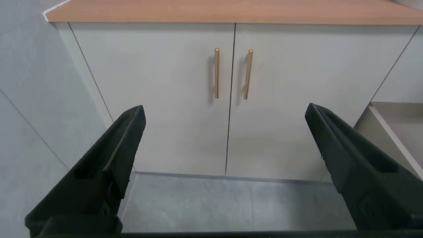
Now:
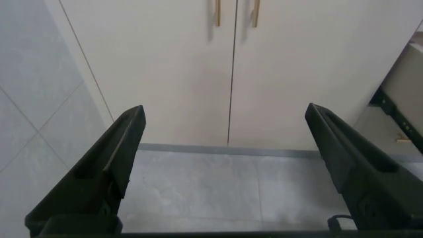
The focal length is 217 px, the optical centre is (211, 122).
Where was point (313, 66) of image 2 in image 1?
[294, 122]
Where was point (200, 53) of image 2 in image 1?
[202, 112]
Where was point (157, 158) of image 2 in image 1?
[164, 182]
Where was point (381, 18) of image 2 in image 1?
[344, 92]
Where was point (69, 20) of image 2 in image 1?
[98, 88]
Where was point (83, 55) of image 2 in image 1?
[107, 111]
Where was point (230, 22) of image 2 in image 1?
[226, 92]
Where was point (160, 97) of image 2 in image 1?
[169, 140]
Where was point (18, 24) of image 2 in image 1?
[64, 103]
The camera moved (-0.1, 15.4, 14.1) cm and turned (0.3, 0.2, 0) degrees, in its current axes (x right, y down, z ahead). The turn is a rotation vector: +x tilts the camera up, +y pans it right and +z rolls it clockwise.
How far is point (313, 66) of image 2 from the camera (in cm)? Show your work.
Same point in image 1: (294, 122)
Lens distortion: small
Corrected for the turn = (294, 122) rotated by (-0.3, -0.2, 0) degrees = (293, 123)
Disparity in y = 123 - 66 = 57 px
Pixels from centre = 123 - 122 = 1 px
Depth = (focal length * move down - pixels from centre * move ahead) / disparity = (217 * 15.4 - 1 * 14.1) / 57 = (3341.8 - 14.1) / 57 = 3327.7 / 57 = 58.4 cm
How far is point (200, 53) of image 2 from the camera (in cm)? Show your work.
Same point in image 1: (202, 112)
Lens distortion: small
Corrected for the turn = (202, 112) rotated by (-0.3, -0.2, 0) degrees = (201, 113)
Disparity in y = 113 - 53 = 60 px
Pixels from centre = 113 - 122 = -9 px
Depth = (focal length * move down - pixels from centre * move ahead) / disparity = (217 * 15.4 - (-9) * 14.1) / 60 = (3341.8 - (-126.9)) / 60 = 3468.7 / 60 = 57.8 cm
